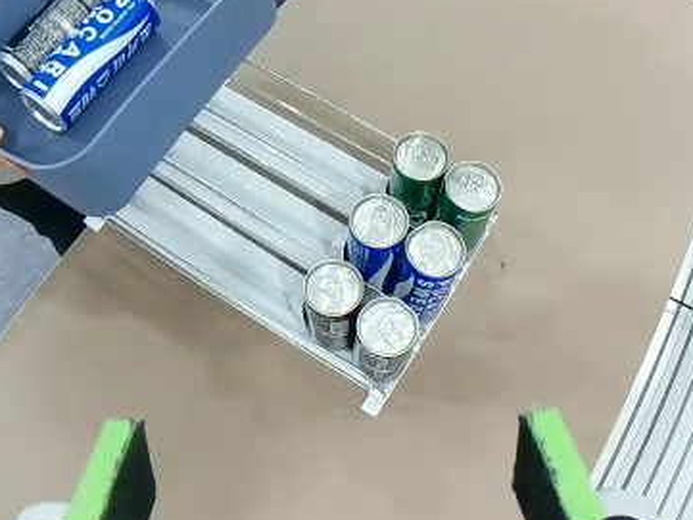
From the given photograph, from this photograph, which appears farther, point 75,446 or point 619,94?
point 619,94

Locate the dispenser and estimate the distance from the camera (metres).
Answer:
(246, 179), 0.756 metres

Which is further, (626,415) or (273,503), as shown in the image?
(626,415)

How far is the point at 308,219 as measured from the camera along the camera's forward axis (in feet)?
2.427

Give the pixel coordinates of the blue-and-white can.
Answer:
(79, 52)

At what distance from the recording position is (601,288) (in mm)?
726

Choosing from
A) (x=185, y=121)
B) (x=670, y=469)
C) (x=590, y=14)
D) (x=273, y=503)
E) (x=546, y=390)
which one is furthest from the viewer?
(x=590, y=14)

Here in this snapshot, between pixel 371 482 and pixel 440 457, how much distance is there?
7.2 cm

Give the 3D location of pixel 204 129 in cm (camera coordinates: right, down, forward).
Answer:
(-16.4, -15.0, 77.9)

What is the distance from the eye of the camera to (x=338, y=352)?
67.4cm

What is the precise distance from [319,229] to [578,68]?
0.407 m

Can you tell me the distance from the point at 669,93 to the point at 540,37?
190 mm

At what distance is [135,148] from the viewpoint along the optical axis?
1.623ft

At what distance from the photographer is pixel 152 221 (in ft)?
2.406

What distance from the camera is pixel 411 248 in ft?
1.907

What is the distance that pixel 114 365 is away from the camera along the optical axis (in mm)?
681

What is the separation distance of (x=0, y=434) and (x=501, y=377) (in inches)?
20.59

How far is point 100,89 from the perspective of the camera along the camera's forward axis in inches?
21.34

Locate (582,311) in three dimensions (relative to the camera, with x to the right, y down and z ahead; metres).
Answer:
(0.254, 0.058, 0.716)
